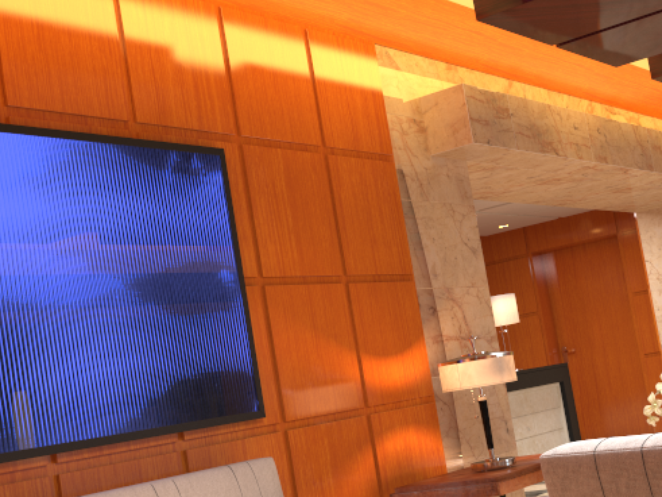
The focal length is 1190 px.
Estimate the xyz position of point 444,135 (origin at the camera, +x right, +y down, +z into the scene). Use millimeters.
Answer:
(792, -785, 8348)

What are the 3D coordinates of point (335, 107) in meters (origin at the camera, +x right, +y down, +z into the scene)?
(0.03, -0.88, 7.50)

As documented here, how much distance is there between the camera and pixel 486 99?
27.9 ft

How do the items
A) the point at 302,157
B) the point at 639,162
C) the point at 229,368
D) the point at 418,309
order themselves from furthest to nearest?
the point at 639,162, the point at 418,309, the point at 302,157, the point at 229,368

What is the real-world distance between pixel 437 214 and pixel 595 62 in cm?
370

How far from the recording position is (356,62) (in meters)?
7.80

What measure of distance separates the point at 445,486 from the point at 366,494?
1.72 ft

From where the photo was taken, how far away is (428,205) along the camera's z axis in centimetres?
826

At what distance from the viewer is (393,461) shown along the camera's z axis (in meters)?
7.21

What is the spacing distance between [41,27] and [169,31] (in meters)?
0.89

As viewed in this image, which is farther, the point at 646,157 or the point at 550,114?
the point at 646,157

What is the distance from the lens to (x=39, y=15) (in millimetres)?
5656

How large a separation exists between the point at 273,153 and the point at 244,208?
47 centimetres

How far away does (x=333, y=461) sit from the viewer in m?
6.75

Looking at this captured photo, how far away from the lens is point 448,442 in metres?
7.84

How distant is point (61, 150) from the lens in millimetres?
5518

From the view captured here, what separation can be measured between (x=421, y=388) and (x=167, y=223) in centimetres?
238

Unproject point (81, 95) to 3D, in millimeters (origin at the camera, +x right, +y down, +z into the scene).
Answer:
(-1192, -731, 5767)

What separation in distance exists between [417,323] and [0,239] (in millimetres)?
3316

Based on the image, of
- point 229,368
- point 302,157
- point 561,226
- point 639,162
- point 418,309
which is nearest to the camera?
point 229,368

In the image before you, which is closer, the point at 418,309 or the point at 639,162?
the point at 418,309

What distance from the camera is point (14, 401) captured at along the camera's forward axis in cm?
501

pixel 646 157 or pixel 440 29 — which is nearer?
pixel 440 29
